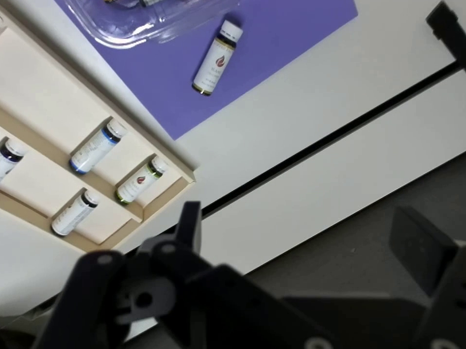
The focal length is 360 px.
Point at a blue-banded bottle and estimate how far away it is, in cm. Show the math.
Position in the image: (95, 148)
Edge pixels: (74, 170), (120, 124)
Span in pixels = sqrt((120 - 74)**2 + (170 - 124)**2) = 65 px
True span ~ 7.6 cm
Depth = focal length * true span / span in pixels = 360 * 7.6 / 65 = 42.1 cm
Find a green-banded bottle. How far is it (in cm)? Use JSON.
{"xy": [141, 180], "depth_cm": 42.7}
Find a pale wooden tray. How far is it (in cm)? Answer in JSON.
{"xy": [43, 140], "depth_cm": 39.1}
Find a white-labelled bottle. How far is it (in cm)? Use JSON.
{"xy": [73, 213], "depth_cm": 43.1}
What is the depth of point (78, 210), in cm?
42.9
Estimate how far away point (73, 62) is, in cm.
35.7
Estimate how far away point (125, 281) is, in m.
0.108
